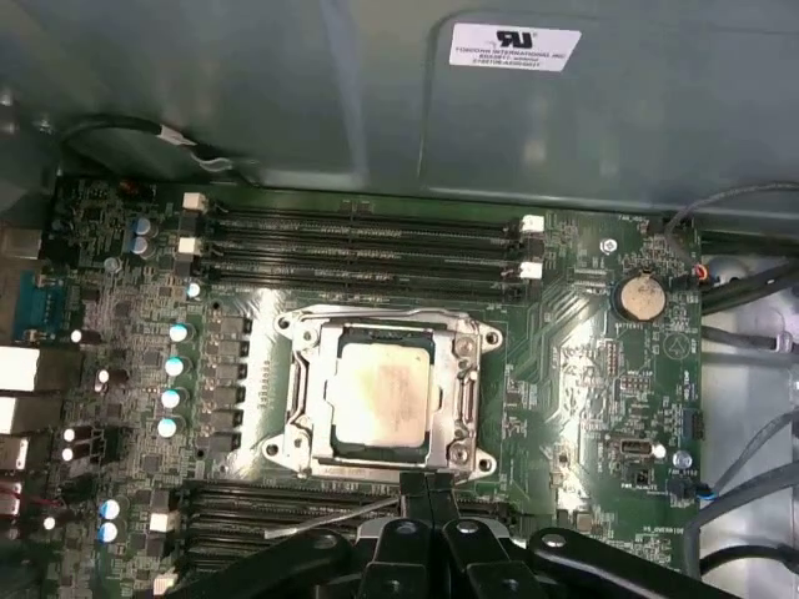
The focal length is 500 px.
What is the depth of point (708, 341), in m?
0.239
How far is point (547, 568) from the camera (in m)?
0.104
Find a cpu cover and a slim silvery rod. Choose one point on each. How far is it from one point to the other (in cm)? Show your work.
Cpu cover: at (467, 389), depth ≈ 21.5 cm
Slim silvery rod: at (331, 518), depth ≈ 20.8 cm
Gap in the image plane ≈ 7.9 cm
Depth gap = 21.5 - 20.8 = 0.7 cm
Straight-line distance = √(gap in the image plane² + depth gap²) = √(7.9² + 0.7²) = 7.9 cm
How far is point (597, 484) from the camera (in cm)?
21.7
